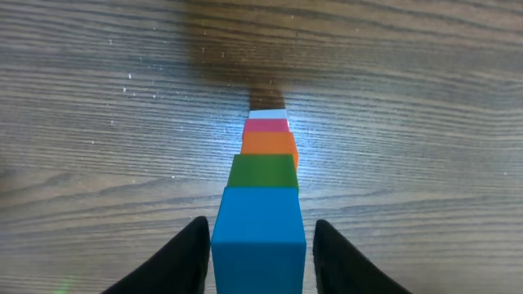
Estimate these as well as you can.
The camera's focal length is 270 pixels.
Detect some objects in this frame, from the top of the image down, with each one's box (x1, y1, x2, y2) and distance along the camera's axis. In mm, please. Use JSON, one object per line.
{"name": "light blue block", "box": [248, 109, 288, 119], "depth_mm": 178}
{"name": "orange block", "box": [241, 131, 298, 170], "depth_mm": 123}
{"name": "green block", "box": [227, 154, 298, 188], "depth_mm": 101}

